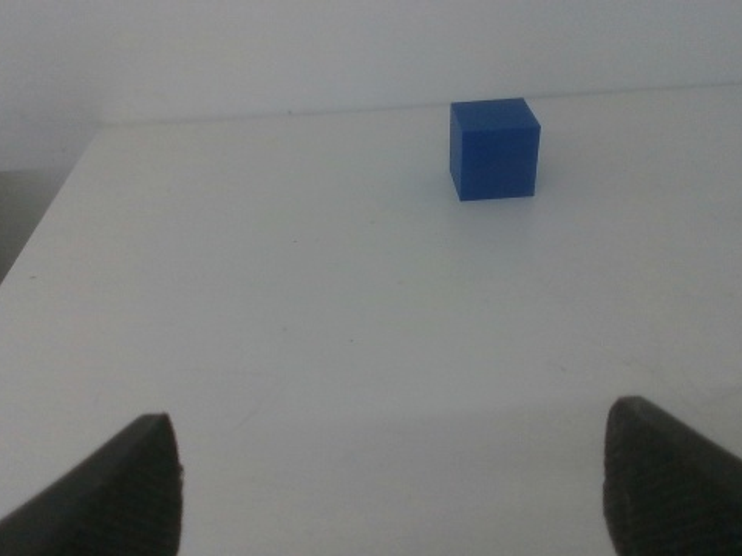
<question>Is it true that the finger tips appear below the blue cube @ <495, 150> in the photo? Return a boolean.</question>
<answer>True</answer>
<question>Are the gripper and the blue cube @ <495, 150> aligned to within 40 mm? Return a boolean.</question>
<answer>False</answer>
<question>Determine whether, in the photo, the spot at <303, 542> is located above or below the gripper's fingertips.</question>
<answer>Below</answer>
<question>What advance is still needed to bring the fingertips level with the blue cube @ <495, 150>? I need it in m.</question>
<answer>0.343</answer>
